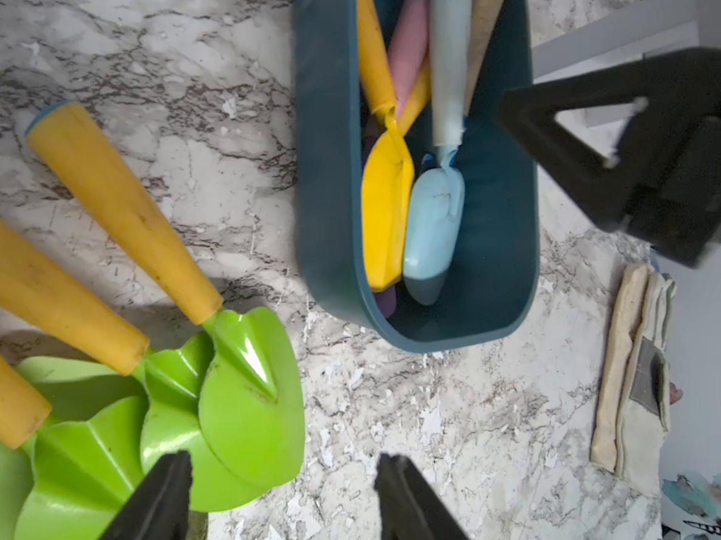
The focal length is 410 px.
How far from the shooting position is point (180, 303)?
17.0 cm

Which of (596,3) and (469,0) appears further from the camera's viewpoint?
(596,3)

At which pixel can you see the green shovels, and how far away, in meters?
(237, 402), 0.185 meters

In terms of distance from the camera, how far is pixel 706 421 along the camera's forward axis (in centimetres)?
69.3

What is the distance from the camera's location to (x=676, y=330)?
71.5 cm

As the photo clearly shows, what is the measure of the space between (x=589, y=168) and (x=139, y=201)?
0.186 m

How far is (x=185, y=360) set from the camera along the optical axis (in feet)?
0.564

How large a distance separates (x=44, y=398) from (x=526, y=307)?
0.865ft

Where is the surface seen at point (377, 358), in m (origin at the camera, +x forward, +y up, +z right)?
(0.289, -0.055, 0.008)

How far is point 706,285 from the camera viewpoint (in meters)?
0.692

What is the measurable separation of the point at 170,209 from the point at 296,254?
0.079 meters

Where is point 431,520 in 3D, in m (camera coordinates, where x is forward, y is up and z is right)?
(0.078, -0.041, 0.011)

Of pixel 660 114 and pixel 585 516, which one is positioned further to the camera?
pixel 585 516

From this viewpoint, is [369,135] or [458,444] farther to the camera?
[458,444]

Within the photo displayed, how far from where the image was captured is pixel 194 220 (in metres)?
0.197

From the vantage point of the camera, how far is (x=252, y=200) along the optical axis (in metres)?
0.221

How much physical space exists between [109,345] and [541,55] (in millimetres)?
370

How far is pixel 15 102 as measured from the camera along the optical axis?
142mm
